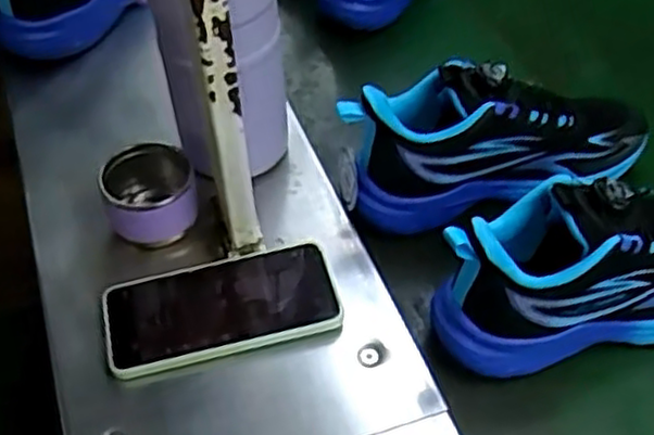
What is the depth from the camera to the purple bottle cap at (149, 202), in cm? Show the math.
Edge pixels: (148, 142), (148, 248)
True size parallel to the image plane ≈ 8.1 cm
Size in the image = 248 − 142 = 106 px
Focal length ≈ 760 px
Depth = focal length × true size ÷ size in the image = 760 × 8.1 ÷ 106 = 58.1 cm
